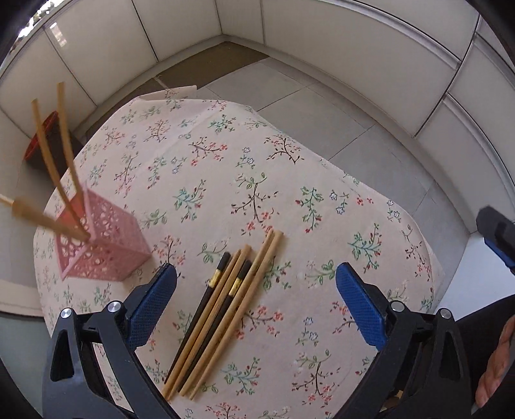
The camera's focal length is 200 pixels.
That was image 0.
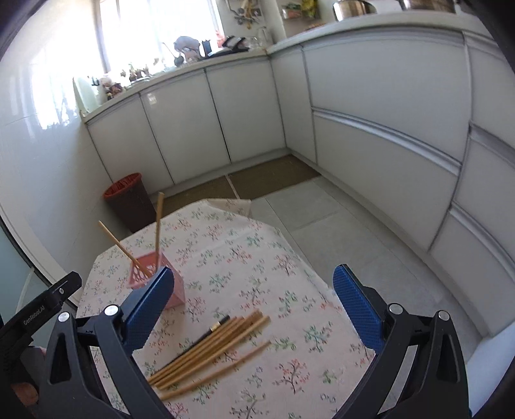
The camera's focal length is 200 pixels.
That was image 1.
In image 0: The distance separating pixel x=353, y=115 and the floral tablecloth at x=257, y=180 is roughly 0.584 m.
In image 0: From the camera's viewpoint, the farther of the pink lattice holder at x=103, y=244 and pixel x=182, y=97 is pixel x=182, y=97.
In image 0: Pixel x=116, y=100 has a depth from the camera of 0.750 m.
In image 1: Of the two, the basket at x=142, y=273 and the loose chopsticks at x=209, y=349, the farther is the basket.
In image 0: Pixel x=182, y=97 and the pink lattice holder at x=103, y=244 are 0.405 m apart.
